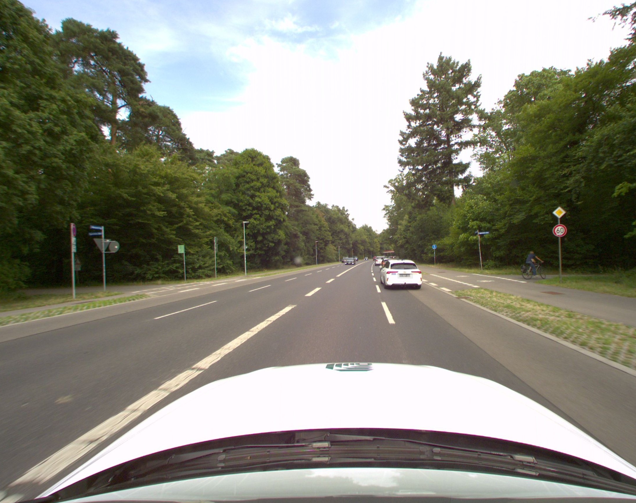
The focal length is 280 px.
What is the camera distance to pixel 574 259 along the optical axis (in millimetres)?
20730

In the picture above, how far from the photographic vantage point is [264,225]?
36.0 meters

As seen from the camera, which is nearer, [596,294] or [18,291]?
[596,294]

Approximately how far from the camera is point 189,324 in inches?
274

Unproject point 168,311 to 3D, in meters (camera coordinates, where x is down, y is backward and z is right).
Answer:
(1.74, -8.76, -4.32)

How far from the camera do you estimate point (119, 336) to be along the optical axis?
5.95 meters

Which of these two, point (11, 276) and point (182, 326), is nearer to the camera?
point (182, 326)

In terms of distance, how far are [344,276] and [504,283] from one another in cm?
1204

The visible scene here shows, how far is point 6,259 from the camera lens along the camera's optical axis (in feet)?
49.6

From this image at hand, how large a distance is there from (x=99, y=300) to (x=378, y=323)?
488 inches

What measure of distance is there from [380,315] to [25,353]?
6719mm

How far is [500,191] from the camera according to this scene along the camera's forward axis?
2618 cm

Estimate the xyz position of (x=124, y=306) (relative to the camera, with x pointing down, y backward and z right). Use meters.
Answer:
(1.81, -10.11, -6.37)

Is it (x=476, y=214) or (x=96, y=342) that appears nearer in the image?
(x=96, y=342)

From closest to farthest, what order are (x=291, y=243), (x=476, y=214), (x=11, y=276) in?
(x=11, y=276) → (x=476, y=214) → (x=291, y=243)

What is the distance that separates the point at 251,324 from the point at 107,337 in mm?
2676

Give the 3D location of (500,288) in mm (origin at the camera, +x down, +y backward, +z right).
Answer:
(1660, -12043, 8287)

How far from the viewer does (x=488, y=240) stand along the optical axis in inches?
967

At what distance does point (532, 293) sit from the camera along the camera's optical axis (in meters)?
10.1

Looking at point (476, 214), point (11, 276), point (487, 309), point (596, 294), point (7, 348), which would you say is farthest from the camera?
point (476, 214)

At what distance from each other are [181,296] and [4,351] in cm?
698

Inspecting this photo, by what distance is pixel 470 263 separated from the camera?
90.7ft

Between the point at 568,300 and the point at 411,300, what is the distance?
16.4 feet
